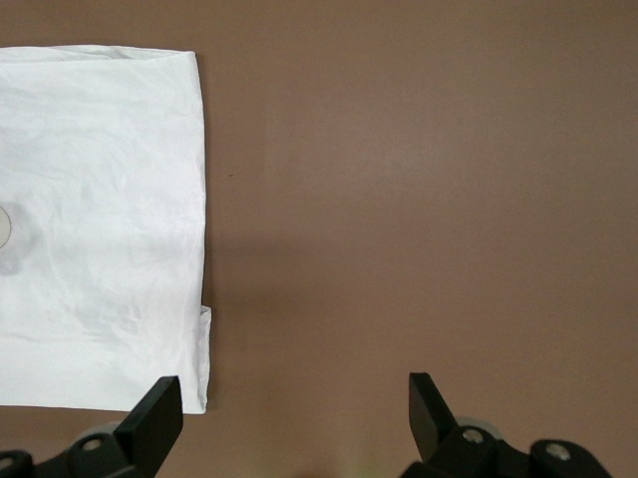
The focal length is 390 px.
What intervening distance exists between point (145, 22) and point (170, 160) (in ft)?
0.719

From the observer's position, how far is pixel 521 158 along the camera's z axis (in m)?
0.623

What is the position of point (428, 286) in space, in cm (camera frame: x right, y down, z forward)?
(18.0, 7.7, 65.2)

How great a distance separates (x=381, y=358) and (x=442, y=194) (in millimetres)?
297

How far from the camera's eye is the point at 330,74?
61.0cm

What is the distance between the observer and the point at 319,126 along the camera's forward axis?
2.035ft

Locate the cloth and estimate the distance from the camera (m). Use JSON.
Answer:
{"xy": [101, 199], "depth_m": 0.632}

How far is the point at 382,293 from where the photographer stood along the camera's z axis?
0.654 meters

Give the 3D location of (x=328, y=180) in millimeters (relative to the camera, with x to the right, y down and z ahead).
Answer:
(12, -98, 631)

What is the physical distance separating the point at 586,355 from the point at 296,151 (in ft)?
1.997

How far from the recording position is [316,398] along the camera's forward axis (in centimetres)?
68.1

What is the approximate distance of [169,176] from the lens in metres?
0.626

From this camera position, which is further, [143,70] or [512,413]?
[512,413]

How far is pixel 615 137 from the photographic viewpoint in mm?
617

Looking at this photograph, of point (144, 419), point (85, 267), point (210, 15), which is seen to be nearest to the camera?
point (144, 419)

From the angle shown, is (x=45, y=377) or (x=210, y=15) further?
(x=45, y=377)

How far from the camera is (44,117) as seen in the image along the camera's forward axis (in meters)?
0.613

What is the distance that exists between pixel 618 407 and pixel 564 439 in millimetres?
108
